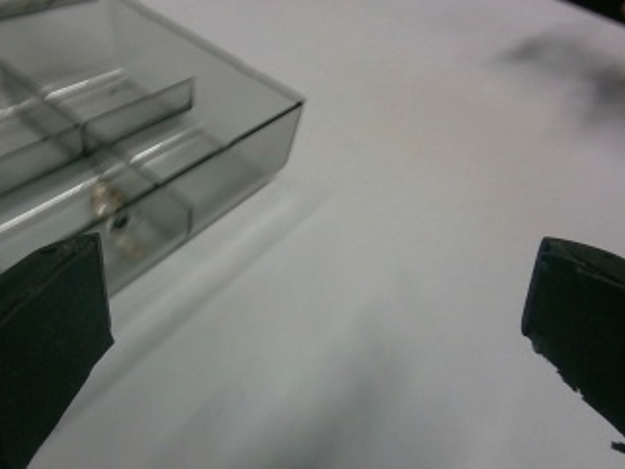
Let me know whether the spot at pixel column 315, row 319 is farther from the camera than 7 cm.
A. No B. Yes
B. Yes

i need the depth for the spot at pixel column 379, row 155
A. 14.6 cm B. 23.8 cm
B. 23.8 cm

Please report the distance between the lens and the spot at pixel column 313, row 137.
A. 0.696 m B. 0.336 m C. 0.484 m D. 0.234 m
D. 0.234 m

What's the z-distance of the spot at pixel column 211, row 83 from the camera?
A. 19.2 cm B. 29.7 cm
A. 19.2 cm

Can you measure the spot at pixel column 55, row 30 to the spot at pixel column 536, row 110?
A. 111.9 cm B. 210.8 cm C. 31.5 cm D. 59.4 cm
C. 31.5 cm

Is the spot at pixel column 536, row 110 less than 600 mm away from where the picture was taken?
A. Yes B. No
A. Yes

